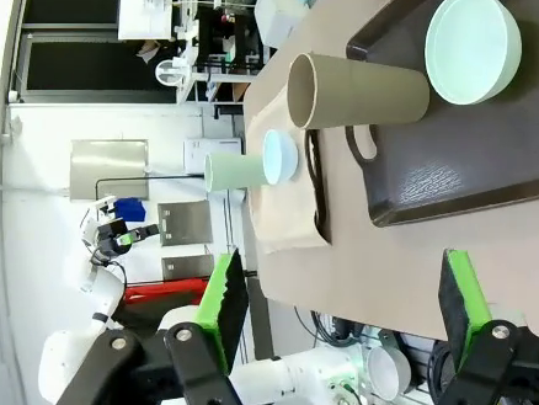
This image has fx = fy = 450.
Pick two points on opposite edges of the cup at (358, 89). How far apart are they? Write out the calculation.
Physical size: about 7.3 cm
Endpoints: (358, 62), (358, 124)
Size in the image = 124 - 62 = 62 px
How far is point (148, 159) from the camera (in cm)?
391.8
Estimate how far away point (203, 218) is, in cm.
390.7
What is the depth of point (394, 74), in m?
0.53
